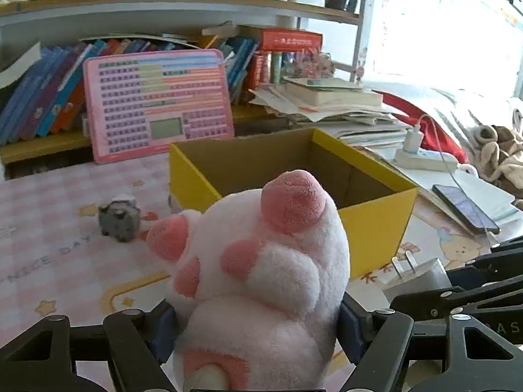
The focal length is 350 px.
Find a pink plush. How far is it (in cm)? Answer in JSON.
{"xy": [263, 287], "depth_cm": 10.5}
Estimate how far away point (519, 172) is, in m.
1.45
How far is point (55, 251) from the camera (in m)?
0.41
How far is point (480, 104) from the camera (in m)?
1.75
